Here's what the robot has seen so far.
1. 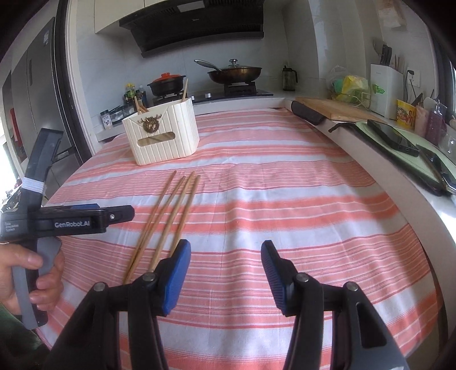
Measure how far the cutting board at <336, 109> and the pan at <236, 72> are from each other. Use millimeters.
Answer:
Close to 615 millimetres.
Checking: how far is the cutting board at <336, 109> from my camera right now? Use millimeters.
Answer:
Close to 373 millimetres.
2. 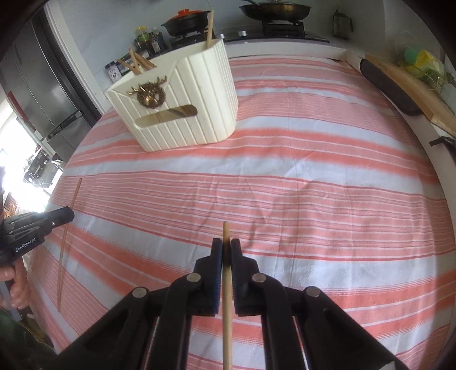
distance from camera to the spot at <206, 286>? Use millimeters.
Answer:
The depth is 74 millimetres.
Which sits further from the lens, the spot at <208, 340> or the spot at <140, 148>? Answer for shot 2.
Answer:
Farther: the spot at <140, 148>
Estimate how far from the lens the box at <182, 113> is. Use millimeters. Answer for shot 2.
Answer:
Its depth is about 193 millimetres.
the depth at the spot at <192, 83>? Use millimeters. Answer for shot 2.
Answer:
Somewhere near 156 millimetres.
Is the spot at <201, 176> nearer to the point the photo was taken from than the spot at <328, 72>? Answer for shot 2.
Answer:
Yes
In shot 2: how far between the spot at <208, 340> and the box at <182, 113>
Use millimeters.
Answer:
roughly 243 millimetres
